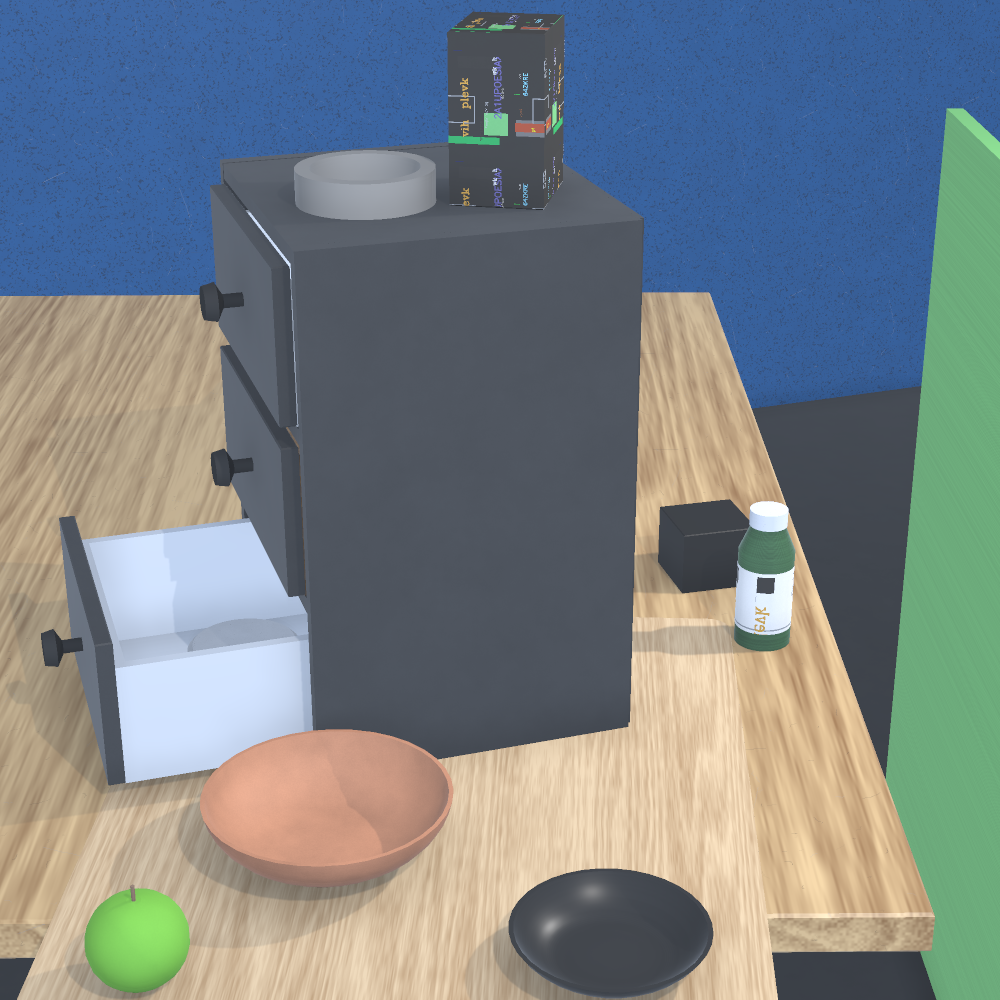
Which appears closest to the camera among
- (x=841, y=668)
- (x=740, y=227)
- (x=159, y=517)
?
(x=841, y=668)

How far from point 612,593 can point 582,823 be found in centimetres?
16.9

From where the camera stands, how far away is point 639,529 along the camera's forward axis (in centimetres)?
174.6

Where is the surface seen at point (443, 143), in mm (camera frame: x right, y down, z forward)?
(-43, -273, 1469)

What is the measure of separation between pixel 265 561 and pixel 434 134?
2401mm

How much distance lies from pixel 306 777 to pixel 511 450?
0.268 meters

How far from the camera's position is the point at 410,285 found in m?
1.234

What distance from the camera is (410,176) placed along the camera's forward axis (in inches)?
50.39

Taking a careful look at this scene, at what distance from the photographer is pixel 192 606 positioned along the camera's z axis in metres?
1.527

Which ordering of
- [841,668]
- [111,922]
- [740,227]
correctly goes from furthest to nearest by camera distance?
[740,227], [841,668], [111,922]

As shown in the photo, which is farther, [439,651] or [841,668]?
[841,668]

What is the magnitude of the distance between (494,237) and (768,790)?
1.416 feet

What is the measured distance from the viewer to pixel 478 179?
1.292 m

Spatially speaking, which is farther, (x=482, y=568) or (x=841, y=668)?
(x=841, y=668)

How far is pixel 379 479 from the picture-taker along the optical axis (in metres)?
1.281

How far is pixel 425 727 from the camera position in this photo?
136.7cm

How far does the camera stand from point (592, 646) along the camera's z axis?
138.5 centimetres

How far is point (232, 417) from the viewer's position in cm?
144.7

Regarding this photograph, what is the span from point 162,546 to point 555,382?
382 millimetres

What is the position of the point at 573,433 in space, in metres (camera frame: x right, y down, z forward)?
(0.050, -0.046, 1.313)

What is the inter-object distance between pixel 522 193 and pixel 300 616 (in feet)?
1.440

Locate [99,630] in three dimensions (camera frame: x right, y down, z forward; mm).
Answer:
(-272, 89, 1301)
